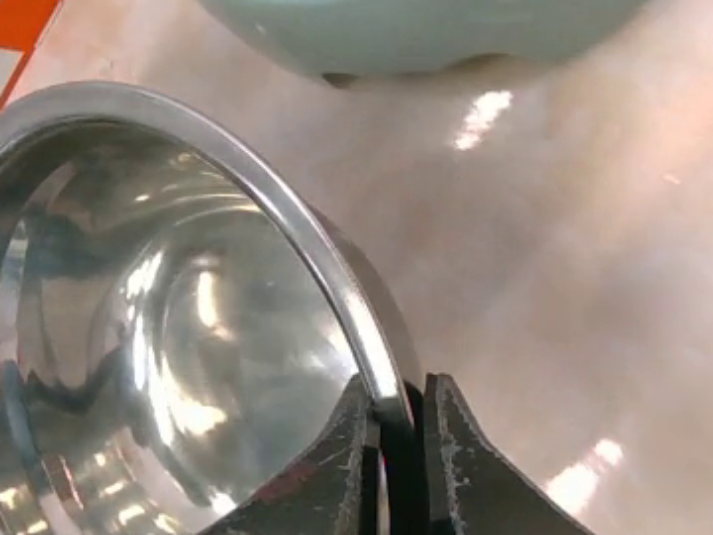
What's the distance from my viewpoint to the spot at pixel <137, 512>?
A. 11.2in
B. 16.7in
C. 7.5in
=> C
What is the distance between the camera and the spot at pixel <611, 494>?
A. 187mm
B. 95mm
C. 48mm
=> A
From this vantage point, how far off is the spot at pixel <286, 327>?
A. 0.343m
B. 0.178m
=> B
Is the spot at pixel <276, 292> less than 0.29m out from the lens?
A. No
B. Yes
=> B
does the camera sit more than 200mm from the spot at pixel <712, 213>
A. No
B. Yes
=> A
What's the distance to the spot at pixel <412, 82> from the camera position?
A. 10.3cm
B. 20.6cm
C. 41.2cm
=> B
